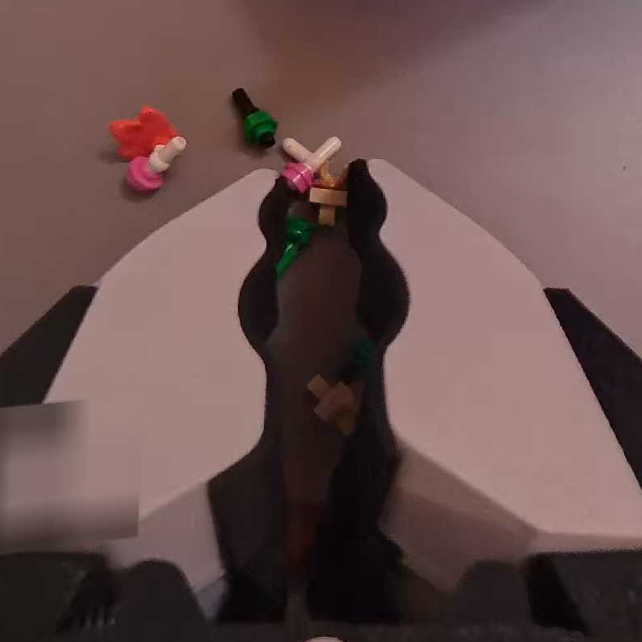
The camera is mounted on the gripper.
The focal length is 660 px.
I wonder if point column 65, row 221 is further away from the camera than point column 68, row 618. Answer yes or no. yes
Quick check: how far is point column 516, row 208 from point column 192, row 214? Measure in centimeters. Best guess: 7.3 centimetres.
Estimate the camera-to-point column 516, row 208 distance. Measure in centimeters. Approximately 14.2 centimetres.
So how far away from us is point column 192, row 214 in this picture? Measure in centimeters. Around 10.8 centimetres.
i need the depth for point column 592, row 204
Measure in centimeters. Estimated at 14.1 centimetres.
